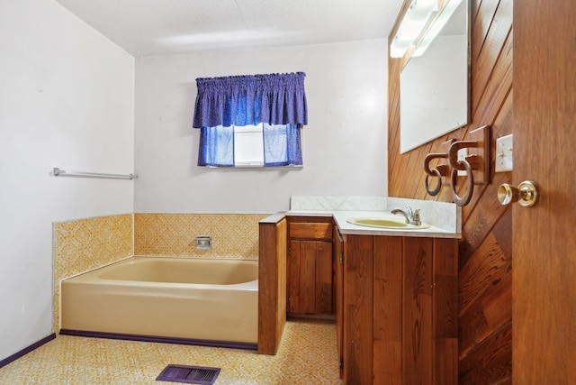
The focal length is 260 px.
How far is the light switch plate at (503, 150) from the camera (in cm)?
90.9
